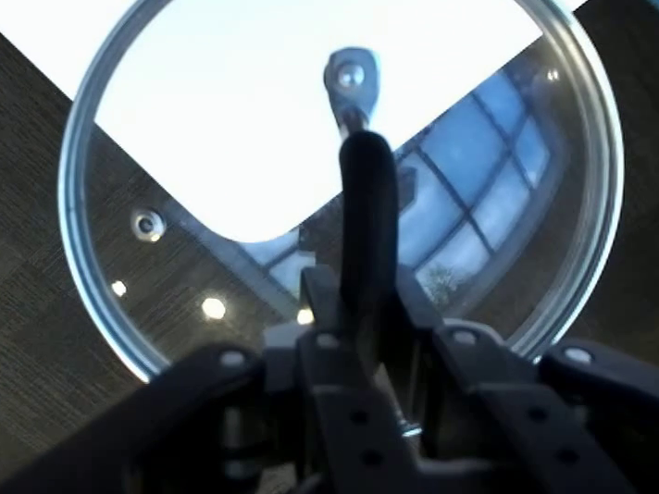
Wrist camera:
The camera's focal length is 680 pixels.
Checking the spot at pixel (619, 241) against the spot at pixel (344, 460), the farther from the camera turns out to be the spot at pixel (619, 241).
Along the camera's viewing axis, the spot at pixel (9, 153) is one thousand millimetres out.
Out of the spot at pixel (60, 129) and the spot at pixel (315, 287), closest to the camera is the spot at pixel (315, 287).
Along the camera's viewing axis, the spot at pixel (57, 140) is nine hundred ninety-nine millimetres out.
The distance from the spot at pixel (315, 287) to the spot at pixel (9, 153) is nine hundred ninety-two millimetres.
